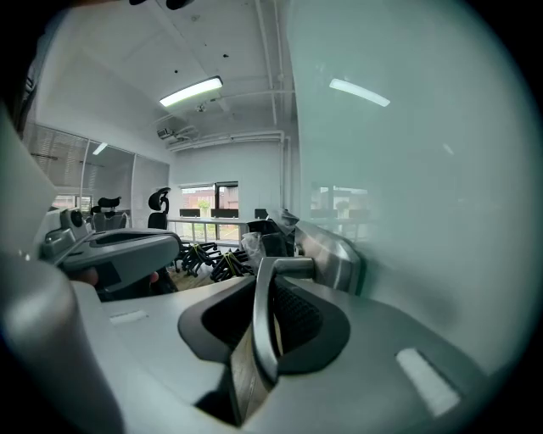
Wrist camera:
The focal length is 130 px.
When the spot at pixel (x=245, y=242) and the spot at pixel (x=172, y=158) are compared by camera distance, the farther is the spot at pixel (x=172, y=158).
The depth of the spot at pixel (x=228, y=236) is 3.7 m.
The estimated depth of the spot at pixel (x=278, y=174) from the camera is 3.3 m.
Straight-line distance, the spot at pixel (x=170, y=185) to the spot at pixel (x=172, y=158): 0.9 m.
